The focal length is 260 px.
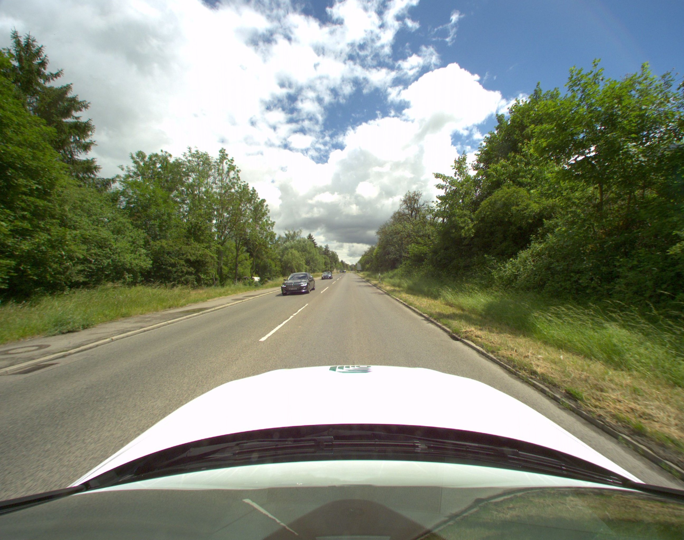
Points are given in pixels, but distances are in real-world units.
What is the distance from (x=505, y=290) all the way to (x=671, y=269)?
11.5ft

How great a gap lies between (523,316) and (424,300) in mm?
5860

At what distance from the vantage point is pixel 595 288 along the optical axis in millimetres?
7214

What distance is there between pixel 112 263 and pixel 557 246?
65.3 ft

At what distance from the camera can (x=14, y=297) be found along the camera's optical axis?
31.2 feet

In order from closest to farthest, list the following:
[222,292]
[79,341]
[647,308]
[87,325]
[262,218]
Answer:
[647,308] < [79,341] < [87,325] < [222,292] < [262,218]

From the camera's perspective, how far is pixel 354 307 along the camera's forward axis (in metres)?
10.5

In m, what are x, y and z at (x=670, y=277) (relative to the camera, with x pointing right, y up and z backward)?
(7.17, -0.19, -5.66)

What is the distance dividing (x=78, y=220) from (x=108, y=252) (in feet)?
7.34

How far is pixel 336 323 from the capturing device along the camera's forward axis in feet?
24.0

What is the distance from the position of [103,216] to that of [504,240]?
2155 cm

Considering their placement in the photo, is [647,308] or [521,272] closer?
[647,308]

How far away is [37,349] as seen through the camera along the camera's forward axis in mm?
5852

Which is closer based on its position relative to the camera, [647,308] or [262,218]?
[647,308]

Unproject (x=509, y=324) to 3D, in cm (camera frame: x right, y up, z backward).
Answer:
(433, -147, -679)

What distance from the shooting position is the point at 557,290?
8224 millimetres

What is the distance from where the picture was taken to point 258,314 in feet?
31.1

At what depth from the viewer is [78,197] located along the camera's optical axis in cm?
1124

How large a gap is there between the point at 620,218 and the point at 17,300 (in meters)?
19.8

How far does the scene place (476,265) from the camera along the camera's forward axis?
13412mm

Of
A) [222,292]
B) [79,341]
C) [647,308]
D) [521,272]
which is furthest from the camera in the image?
[222,292]

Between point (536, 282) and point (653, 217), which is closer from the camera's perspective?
point (653, 217)

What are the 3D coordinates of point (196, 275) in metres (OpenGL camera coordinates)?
(-11.78, -0.57, -20.02)
